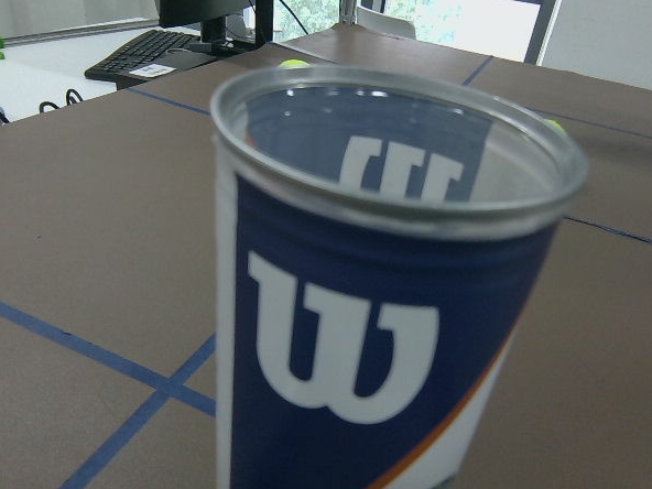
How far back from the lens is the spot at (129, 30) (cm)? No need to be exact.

approx. 147cm

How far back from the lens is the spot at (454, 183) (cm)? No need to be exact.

approx. 14cm

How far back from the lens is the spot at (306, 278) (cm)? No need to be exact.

approx. 9cm

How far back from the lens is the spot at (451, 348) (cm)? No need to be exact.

approx. 9cm

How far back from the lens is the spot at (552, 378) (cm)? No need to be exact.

approx. 35cm

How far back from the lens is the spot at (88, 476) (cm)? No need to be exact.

approx. 25cm

